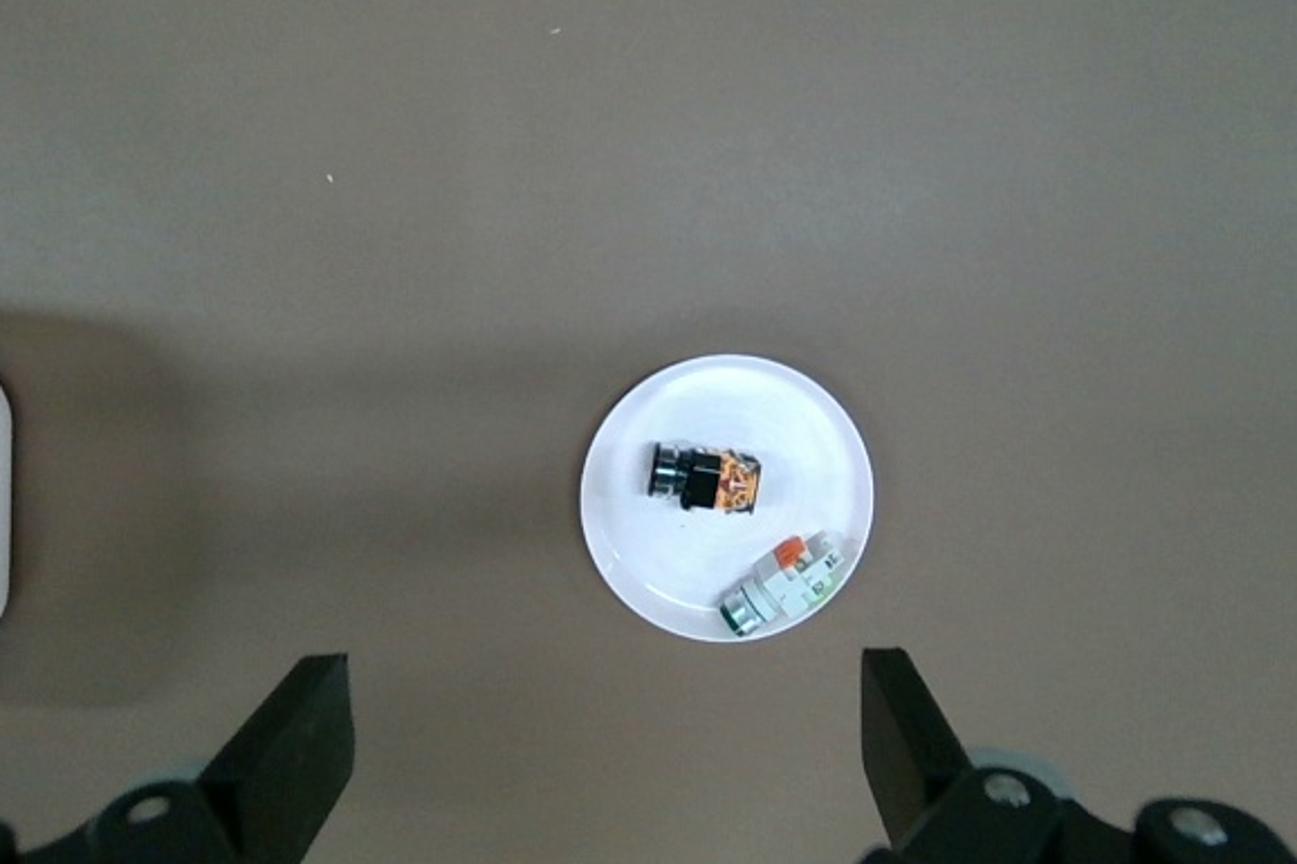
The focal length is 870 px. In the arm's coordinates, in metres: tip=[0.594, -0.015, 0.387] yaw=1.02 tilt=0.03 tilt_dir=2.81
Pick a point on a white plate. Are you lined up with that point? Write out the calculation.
White plate: at (669, 562)
Going straight down, the gripper lands at: (644, 397)
Gap right in the picture ≈ 0.015 m
Gap up in the picture ≈ -0.109 m
Picture right, in the arm's axes = (cos(yaw), sin(yaw)) = (cos(1.02), sin(1.02)) = (0.523, 0.852)
Picture up, in the arm's axes = (-sin(yaw), cos(yaw)) = (-0.852, 0.523)
Move = gap right · picture right + gap up · picture up = 0.015 · (0.523, 0.852) + (-0.109) · (-0.852, 0.523) = (0.101, -0.044) m
Target = tip + move = (0.594, -0.015) + (0.101, -0.044) = (0.695, -0.059) m
Length of the move = √(0.101² + (-0.044)²) = 0.110 m
Lined up (within 0.02 m)? 0.110 ≥ 0.02, so no
